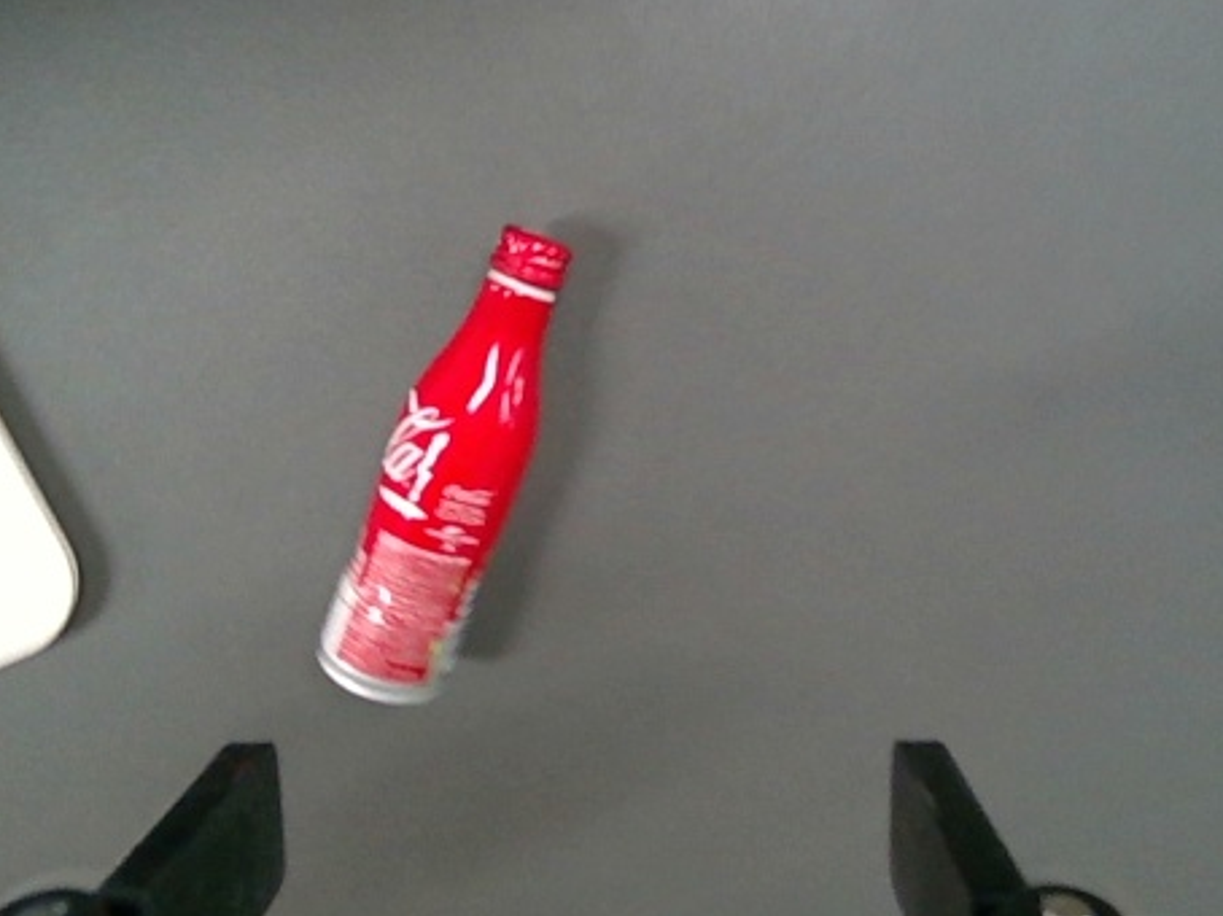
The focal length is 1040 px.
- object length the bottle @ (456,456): 18.4 centimeters
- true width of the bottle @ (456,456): 5.0 centimeters
